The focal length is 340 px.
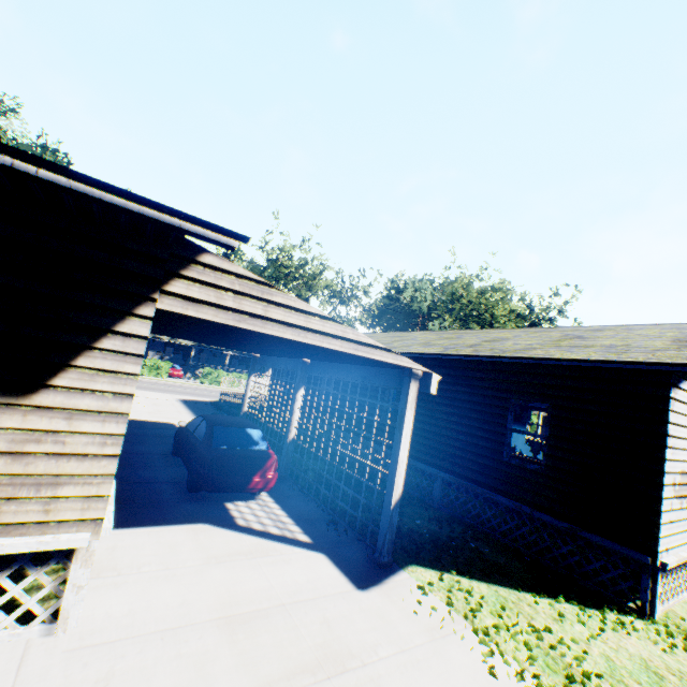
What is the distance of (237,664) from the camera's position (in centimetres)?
375

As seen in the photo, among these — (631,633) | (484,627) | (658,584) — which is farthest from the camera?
(658,584)

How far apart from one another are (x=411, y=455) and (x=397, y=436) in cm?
539

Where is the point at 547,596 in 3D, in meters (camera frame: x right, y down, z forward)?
(3.80, 4.70, 6.38)

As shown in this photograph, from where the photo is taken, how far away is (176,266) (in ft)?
14.1

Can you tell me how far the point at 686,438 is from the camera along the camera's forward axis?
23.2ft

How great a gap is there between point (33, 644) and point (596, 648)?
23.9ft

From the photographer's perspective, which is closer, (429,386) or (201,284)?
(201,284)

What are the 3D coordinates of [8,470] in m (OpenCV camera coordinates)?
(-3.40, 1.29, 3.48)

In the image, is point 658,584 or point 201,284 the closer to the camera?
point 201,284

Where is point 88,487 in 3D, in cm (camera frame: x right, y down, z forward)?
(-284, 161, 383)

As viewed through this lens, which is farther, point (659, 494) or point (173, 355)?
point (173, 355)

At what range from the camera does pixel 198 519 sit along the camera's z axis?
691cm

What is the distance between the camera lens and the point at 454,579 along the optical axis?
21.0 feet

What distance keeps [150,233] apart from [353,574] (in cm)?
609

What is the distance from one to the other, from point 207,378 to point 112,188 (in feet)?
128

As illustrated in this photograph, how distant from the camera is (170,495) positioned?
25.6ft

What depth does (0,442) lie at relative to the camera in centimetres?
345

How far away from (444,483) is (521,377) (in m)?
3.92

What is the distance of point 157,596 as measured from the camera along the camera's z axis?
4.56 meters

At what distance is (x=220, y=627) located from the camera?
13.9 feet

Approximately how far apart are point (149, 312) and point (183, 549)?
164 inches

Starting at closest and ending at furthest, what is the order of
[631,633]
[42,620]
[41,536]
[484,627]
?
[41,536], [42,620], [484,627], [631,633]
